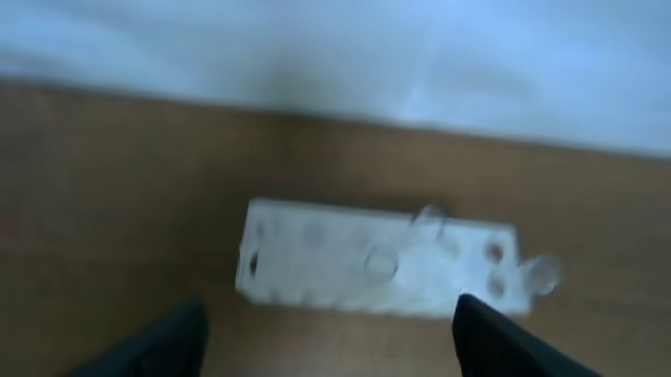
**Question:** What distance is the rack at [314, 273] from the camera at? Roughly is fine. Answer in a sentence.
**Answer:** The rack at [314, 273] is at a depth of 0.22 meters.

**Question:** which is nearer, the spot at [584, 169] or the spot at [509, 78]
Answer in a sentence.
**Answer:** The nearer to the camera, of the spot at [584, 169] and the spot at [509, 78], is the spot at [509, 78].

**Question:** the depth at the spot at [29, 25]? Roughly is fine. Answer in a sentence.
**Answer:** The spot at [29, 25] appears at a camera distance of 0.29 meters.

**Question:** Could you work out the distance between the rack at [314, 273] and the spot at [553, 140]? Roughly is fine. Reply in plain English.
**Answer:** Straight-line distance, the rack at [314, 273] to the spot at [553, 140]: 0.32 meters.

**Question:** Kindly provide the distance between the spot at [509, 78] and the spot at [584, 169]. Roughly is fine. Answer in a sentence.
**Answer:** Measured point to point, the spot at [509, 78] and the spot at [584, 169] are 0.16 meters apart.

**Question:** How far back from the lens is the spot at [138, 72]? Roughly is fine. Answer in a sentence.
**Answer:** The distance between the lens and the spot at [138, 72] is 0.33 meters.

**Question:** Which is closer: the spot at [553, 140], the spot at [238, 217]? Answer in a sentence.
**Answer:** In this photo, of the spot at [553, 140] and the spot at [238, 217], the one closer to the camera is the spot at [238, 217].

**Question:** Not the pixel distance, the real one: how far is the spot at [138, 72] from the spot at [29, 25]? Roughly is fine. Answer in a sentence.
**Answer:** Going straight from the spot at [138, 72] to the spot at [29, 25] covers 0.08 meters.

